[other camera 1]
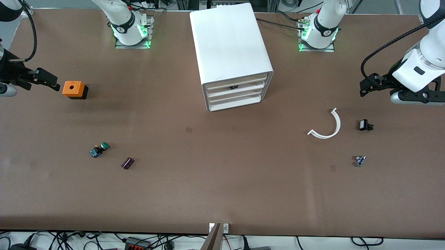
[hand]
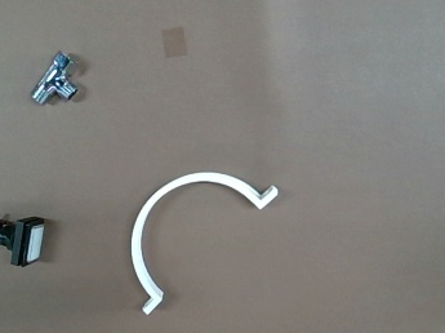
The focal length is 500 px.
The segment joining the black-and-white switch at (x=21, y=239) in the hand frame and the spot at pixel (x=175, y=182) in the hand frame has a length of 17.6 cm.
